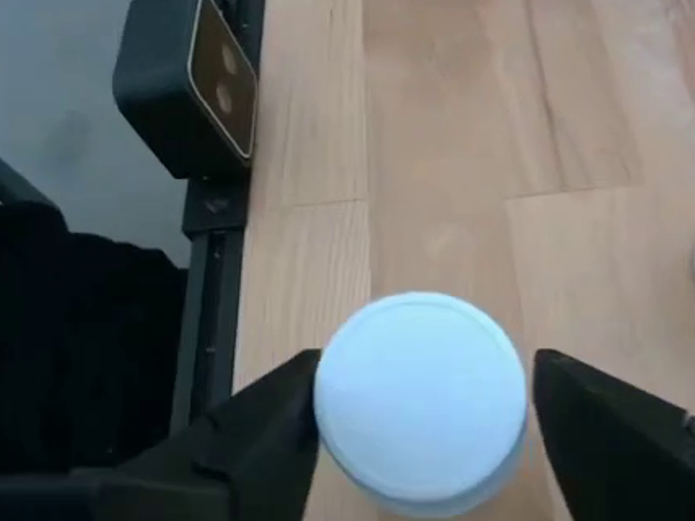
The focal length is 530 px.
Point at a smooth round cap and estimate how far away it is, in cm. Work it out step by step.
Position in the image: (422, 406)
Edges: (314, 404), (526, 404)
Size in pixels = 526 − 314 = 212 px
True size ≈ 3.4 cm
Depth = focal length × true size ÷ size in pixels = 530 × 3.4 ÷ 212 = 8.5 cm
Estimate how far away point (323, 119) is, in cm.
20.2
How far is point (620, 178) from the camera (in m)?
0.17
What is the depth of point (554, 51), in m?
0.20
